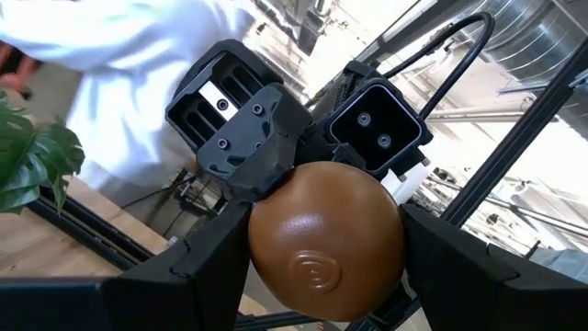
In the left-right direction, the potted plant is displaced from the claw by 0.326 metres left.
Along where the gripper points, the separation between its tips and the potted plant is 0.251 metres.
